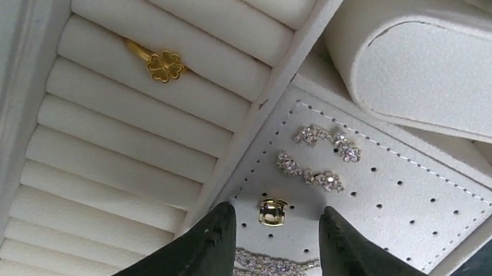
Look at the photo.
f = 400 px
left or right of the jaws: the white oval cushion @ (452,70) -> Right, judging by the image.
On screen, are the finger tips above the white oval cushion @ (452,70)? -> No.
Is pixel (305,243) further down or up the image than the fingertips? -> In the image, pixel (305,243) appears further down.
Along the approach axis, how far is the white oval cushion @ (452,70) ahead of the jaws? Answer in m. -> Estimated 0.010 m.
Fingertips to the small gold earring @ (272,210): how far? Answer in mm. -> It measures 4 mm.
